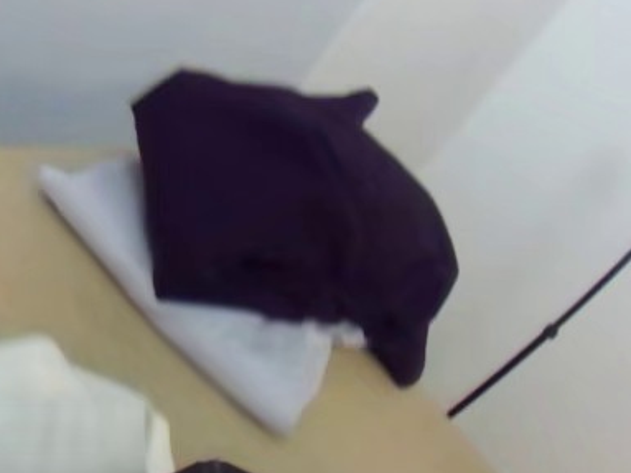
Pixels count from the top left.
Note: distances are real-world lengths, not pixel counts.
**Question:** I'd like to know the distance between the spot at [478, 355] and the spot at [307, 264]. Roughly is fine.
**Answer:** 149 cm

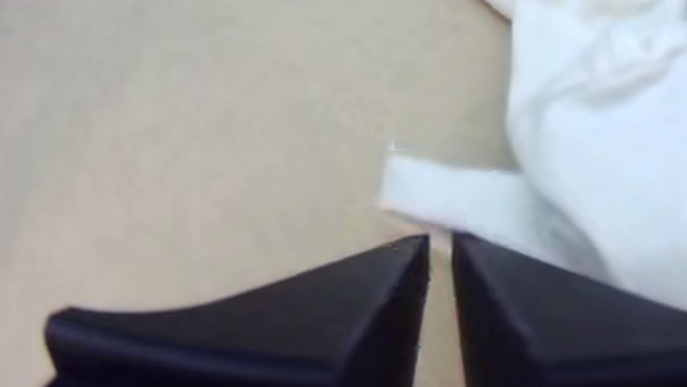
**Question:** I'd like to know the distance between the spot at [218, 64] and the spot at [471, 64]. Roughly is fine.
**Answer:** 9 cm

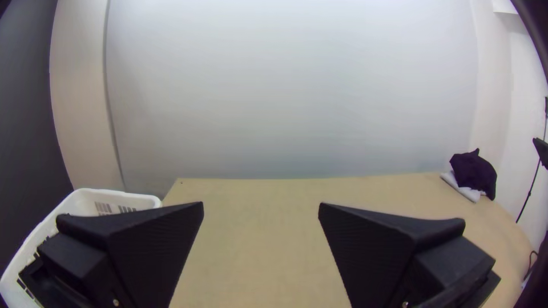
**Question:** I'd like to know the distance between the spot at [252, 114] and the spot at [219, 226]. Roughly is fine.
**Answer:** 38 cm

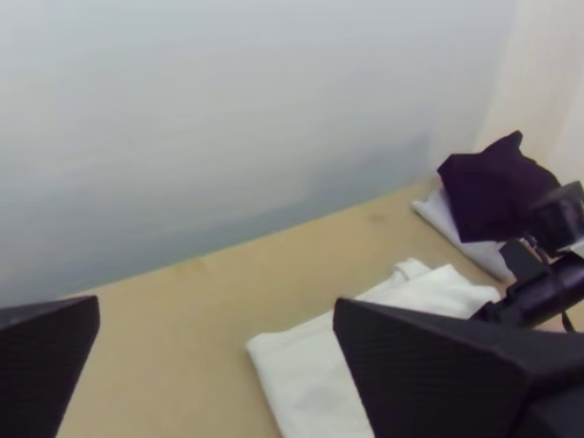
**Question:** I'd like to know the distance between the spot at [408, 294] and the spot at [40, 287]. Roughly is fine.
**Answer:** 54 cm

